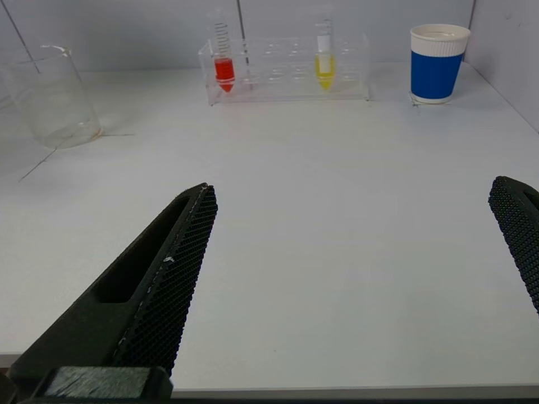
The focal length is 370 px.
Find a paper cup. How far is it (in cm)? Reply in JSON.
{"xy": [438, 38], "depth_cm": 45.9}
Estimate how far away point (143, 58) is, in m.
0.67
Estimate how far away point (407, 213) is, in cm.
33.5
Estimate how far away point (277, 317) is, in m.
0.25
